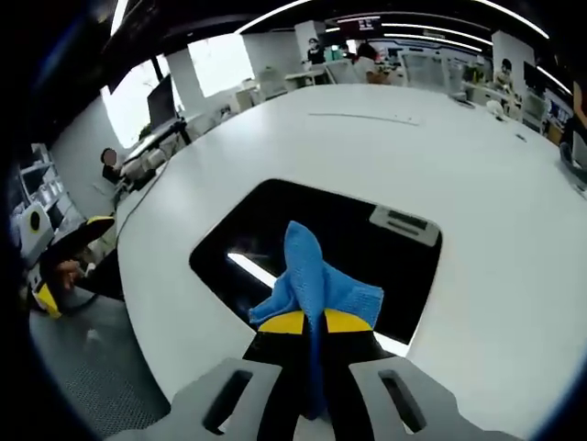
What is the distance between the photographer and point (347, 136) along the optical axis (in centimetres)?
32.4

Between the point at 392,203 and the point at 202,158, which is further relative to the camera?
the point at 202,158

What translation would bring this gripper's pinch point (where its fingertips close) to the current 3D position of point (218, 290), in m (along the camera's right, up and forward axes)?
(-0.090, -0.004, 0.028)

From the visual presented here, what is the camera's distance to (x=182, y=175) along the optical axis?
1.274ft

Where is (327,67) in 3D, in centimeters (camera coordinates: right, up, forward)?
(24.3, 170.5, 158.3)

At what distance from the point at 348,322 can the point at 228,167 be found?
0.34 metres

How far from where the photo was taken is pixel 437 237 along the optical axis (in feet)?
0.47

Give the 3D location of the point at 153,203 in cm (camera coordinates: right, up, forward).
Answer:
(-34.4, 4.8, 33.9)

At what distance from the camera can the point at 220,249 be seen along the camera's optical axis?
189 millimetres

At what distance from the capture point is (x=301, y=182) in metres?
0.25

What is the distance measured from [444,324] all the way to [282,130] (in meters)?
0.46

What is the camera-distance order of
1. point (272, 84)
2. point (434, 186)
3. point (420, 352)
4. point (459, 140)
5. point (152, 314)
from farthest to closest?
point (272, 84), point (459, 140), point (434, 186), point (152, 314), point (420, 352)

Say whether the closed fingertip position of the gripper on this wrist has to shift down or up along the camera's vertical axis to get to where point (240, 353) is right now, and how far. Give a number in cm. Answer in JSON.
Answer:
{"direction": "down", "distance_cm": 4.3}

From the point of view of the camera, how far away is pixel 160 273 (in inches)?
7.53

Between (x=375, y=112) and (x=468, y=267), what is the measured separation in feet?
1.42

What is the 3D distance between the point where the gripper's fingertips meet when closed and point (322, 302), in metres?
0.03

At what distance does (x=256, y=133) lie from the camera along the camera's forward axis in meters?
0.45

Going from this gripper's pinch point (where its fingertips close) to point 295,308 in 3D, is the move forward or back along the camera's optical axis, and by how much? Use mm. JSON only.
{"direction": "back", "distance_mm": 21}

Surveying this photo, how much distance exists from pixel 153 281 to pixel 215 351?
140 millimetres

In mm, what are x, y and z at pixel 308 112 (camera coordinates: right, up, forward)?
(9, 326, 496)

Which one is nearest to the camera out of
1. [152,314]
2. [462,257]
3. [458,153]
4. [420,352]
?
[420,352]

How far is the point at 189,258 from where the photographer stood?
0.19 metres

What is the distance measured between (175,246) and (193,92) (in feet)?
17.27

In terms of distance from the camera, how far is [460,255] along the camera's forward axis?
0.424 ft

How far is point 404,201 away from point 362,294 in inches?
4.87

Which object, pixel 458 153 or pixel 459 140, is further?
pixel 459 140
